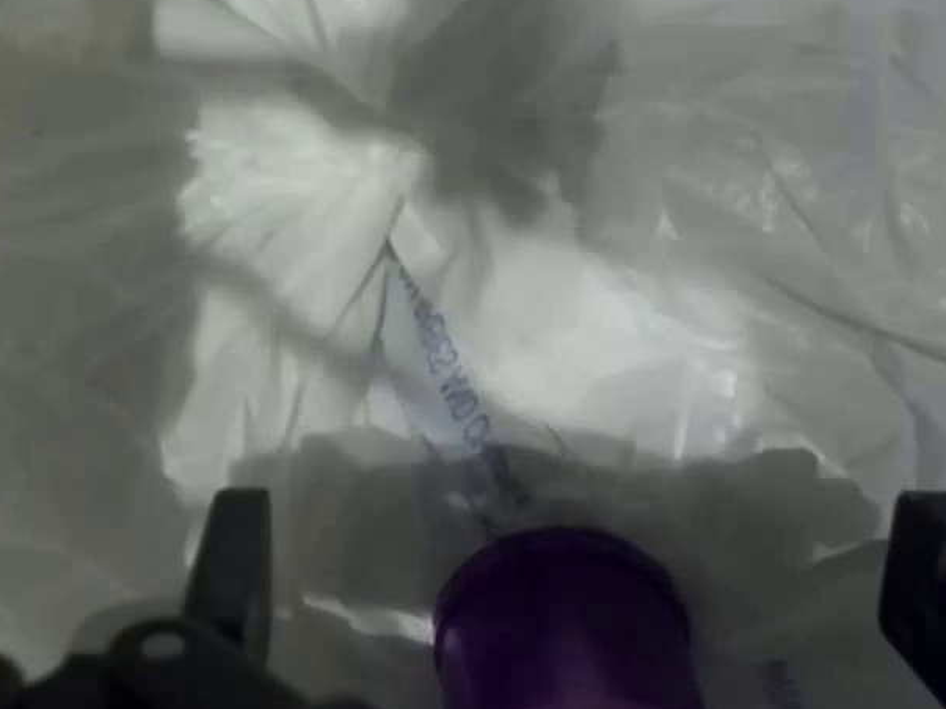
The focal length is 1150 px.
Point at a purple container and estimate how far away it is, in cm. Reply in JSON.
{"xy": [567, 676], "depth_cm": 17.1}
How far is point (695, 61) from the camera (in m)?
0.169
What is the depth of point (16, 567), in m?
0.214
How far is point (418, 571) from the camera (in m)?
0.206
